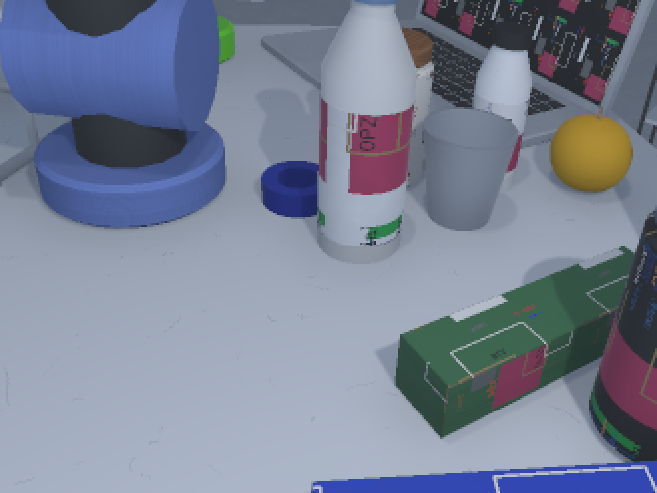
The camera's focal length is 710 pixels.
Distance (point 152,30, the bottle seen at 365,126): 14.8 centimetres
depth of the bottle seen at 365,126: 44.0 centimetres
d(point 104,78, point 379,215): 19.5 centimetres
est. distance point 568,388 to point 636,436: 6.2 centimetres
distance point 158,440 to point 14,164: 29.7 centimetres
